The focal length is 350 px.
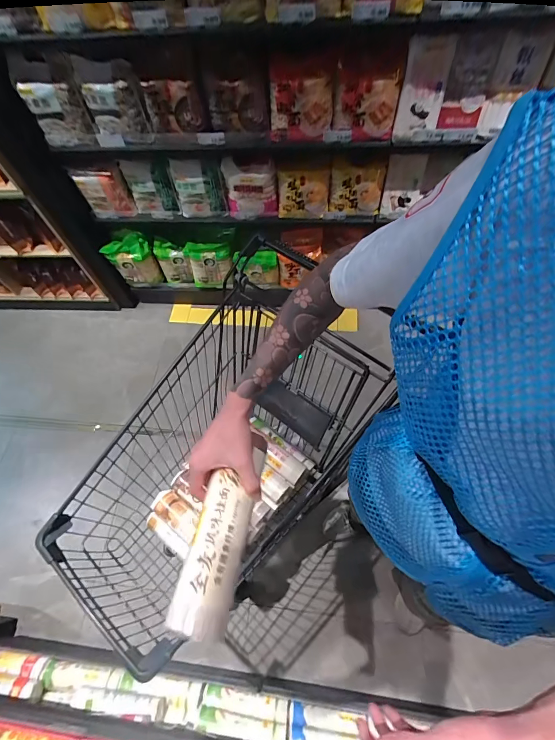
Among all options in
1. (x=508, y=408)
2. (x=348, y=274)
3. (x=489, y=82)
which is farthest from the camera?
(x=489, y=82)

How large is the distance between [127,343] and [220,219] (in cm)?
83.3

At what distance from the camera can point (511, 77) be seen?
0.92 m

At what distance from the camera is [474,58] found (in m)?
0.89

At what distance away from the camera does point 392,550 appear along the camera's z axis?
50.0 cm

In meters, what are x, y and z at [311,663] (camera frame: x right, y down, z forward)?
(0.113, 0.986, 1.165)

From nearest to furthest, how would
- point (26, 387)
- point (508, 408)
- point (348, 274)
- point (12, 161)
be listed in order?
point (508, 408)
point (348, 274)
point (12, 161)
point (26, 387)

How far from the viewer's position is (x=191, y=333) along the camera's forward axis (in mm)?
1852

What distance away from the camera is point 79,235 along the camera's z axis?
1.48 metres

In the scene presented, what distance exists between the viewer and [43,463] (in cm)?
153.1

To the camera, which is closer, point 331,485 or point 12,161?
point 331,485

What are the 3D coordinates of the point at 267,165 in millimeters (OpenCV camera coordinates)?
(-33, -667, 1131)

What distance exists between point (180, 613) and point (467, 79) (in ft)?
4.31

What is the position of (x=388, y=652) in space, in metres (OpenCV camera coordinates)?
(0.370, 0.948, 1.164)

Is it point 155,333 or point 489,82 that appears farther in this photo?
point 155,333

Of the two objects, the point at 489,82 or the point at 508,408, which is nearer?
the point at 508,408

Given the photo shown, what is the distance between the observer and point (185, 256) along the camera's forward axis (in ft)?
5.12

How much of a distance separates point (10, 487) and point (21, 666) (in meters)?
0.68

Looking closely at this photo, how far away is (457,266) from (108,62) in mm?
1177

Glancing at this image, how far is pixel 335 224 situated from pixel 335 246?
0.428 ft

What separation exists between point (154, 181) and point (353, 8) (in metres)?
0.82

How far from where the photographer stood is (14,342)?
70.69 inches

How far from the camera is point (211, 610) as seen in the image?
362mm
